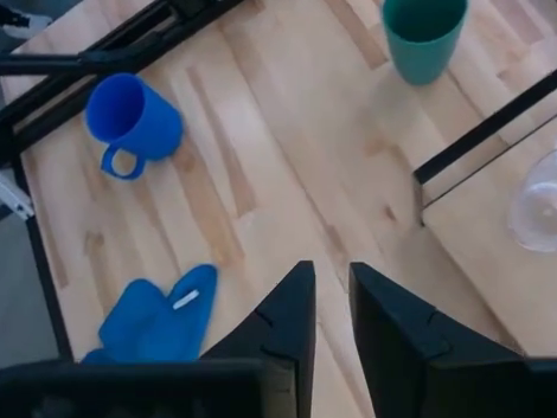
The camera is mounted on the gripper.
Would a sideways shift to the camera's right take the gripper away from or toward the dark green cup?
[A] toward
[B] away from
[A] toward
From the camera's view, to sweep the dark green cup away from the gripper, do you sweep to the left?
[A] no
[B] yes
[A] no
